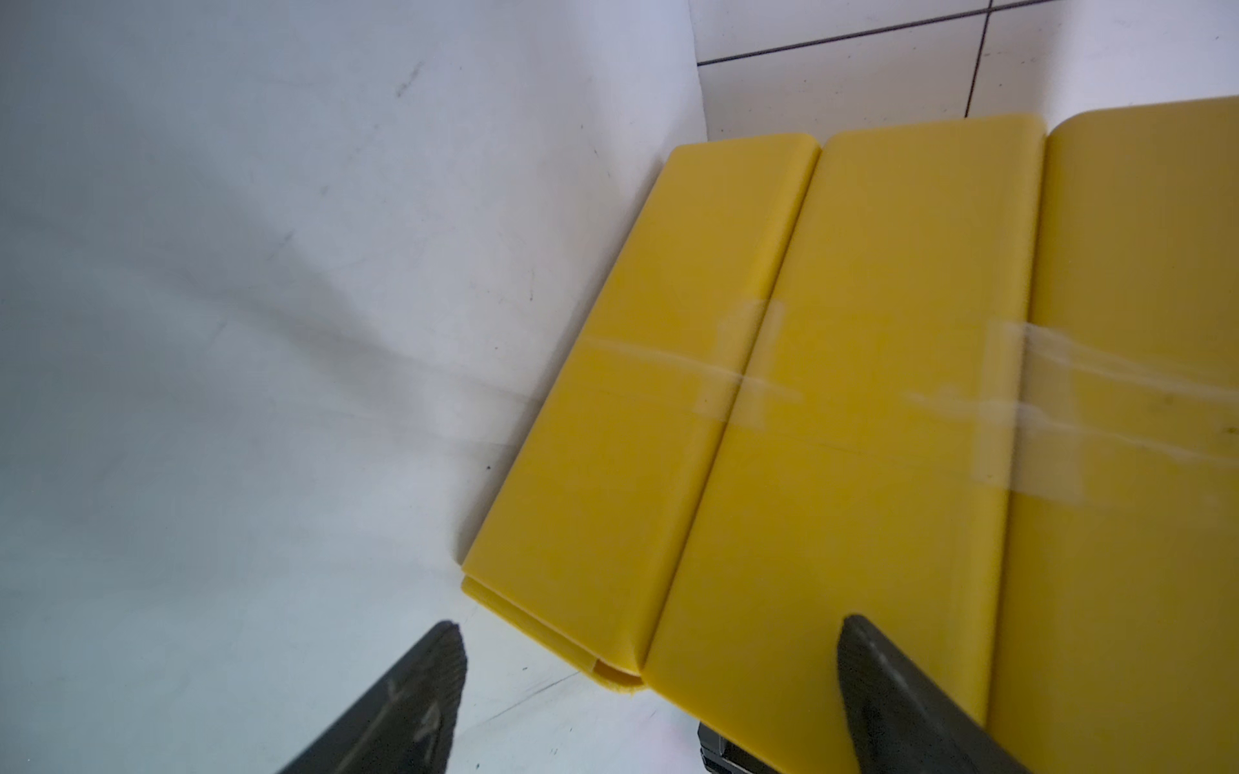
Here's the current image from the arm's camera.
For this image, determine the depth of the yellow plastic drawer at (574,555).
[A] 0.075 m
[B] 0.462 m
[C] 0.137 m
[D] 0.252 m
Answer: [C] 0.137 m
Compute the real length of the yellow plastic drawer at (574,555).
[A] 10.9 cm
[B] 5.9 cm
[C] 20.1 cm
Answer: [C] 20.1 cm
